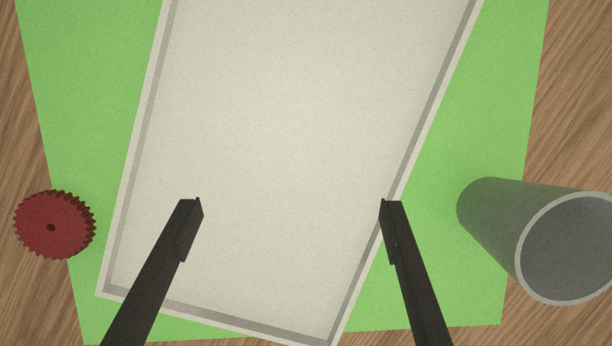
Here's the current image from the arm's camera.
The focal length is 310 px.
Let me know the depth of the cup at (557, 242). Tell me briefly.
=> Around 20.2 cm.
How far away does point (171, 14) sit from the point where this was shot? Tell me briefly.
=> 19.1 cm or so.
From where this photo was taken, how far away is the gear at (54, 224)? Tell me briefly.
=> It's 21.3 cm away.
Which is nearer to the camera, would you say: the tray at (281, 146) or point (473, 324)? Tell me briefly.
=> The tray at (281, 146) is closer to the camera.
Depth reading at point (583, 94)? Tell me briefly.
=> Close to 22.7 cm.
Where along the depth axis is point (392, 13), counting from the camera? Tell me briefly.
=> Around 20.4 cm.
